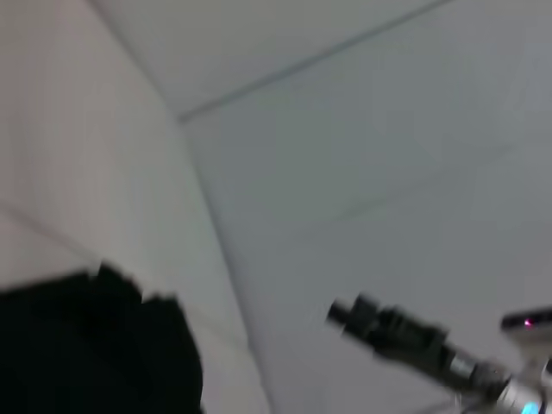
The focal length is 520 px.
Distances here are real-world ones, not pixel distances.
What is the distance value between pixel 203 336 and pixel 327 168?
1.584 feet

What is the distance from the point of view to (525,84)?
1.067m

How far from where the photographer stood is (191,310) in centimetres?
75.8

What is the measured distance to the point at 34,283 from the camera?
41.1 cm

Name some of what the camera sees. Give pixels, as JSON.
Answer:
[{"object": "shirt", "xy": [96, 346]}]

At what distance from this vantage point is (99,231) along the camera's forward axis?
1.879ft

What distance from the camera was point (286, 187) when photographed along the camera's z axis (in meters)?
1.101

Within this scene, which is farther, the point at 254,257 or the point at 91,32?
the point at 254,257

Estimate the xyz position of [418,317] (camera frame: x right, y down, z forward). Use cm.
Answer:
(26.0, 18.9, 92.6)

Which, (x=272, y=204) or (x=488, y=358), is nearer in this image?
(x=488, y=358)

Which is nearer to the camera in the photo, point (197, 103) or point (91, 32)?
point (91, 32)

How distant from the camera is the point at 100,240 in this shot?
566 mm

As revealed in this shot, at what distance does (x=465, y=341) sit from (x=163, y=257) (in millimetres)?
525

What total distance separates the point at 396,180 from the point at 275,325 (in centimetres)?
37.1

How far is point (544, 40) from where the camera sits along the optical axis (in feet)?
3.604

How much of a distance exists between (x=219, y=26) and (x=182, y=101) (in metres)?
0.193

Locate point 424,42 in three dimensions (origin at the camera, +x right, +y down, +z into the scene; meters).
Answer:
(0.337, -0.366, 1.155)

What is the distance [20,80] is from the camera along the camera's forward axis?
0.551 meters
